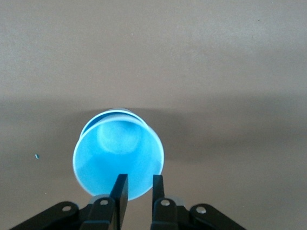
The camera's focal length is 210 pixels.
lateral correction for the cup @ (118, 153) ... Left.
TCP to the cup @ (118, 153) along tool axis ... 10.9 centimeters.
